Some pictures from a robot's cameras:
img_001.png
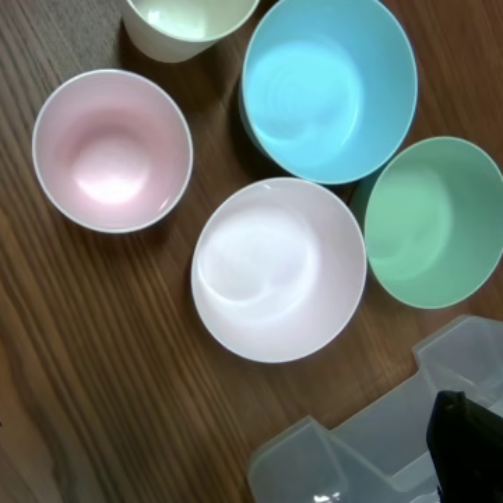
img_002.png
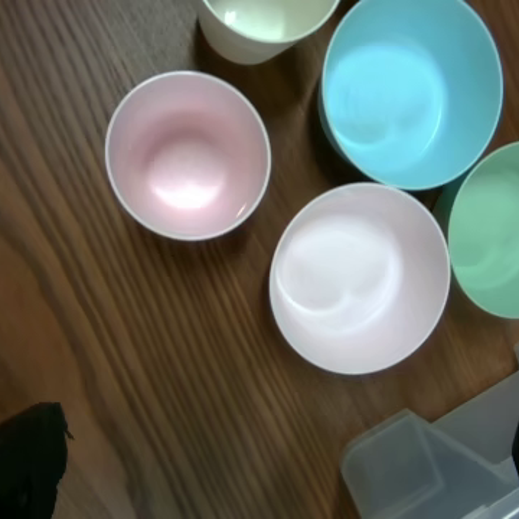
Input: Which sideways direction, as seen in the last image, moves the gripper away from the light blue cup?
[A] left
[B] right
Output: [A]
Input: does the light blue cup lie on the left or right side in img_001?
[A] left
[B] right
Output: [B]
